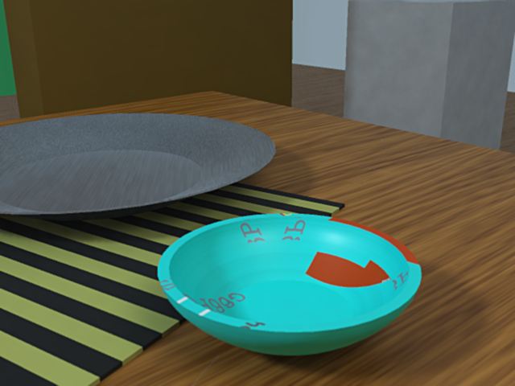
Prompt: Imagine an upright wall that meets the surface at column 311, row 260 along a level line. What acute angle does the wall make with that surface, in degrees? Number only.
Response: 50

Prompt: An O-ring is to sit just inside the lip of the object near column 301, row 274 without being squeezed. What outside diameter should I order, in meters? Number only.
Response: 0.098

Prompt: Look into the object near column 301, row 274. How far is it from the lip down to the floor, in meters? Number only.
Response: 0.024

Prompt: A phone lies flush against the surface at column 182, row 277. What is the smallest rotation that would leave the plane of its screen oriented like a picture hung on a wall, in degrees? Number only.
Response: 37

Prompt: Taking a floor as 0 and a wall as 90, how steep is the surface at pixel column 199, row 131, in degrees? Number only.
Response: 24

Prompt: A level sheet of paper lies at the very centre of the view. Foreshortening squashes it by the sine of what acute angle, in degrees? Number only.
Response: 19

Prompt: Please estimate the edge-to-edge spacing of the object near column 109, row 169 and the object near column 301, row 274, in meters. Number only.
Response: 0.052

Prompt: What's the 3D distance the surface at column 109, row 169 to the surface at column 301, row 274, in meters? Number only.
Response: 0.227

